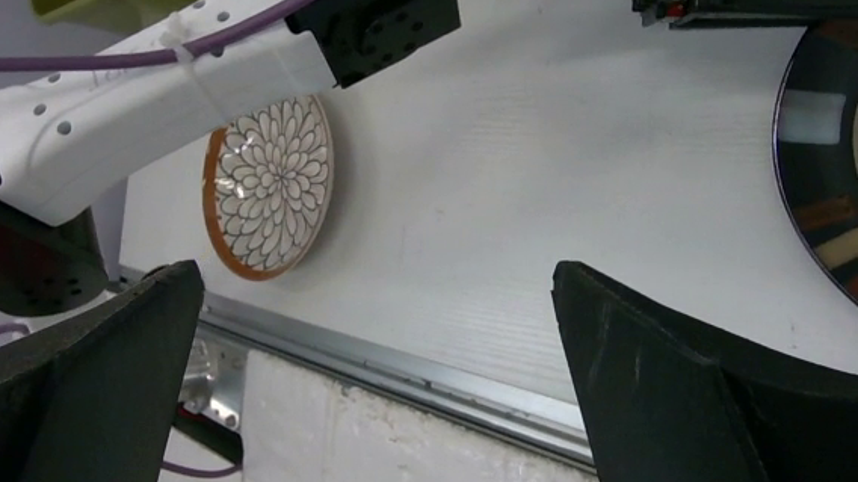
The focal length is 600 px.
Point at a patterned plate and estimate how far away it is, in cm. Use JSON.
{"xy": [816, 127], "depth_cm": 29.2}
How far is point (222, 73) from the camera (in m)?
0.288
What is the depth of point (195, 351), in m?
0.647
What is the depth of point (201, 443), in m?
0.647
